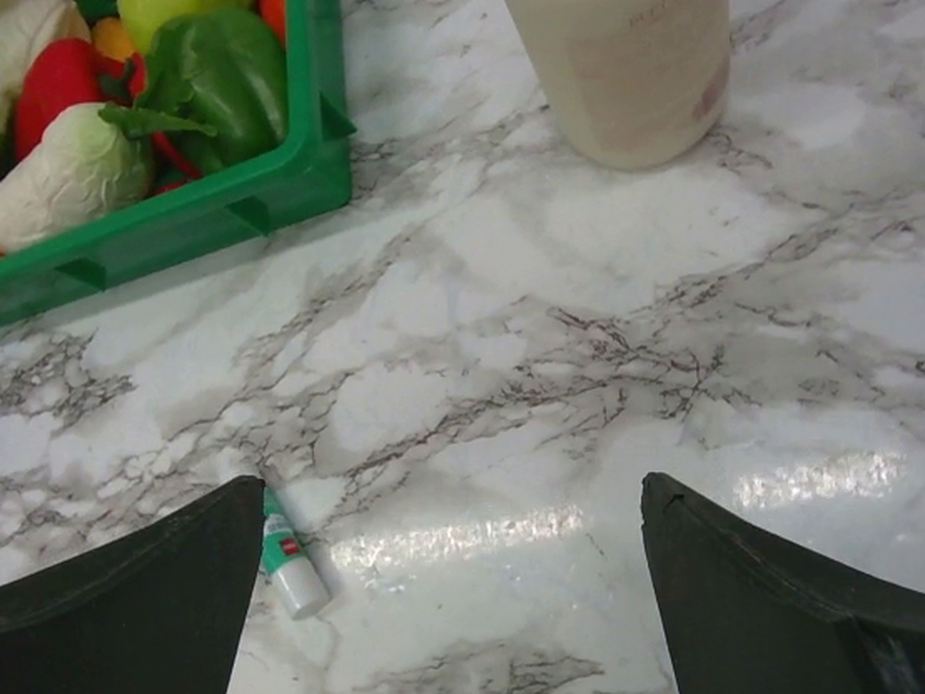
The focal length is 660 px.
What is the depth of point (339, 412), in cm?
33.2
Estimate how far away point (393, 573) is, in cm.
30.2
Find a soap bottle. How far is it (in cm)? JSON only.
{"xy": [633, 70], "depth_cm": 23.3}
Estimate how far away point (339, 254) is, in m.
0.353
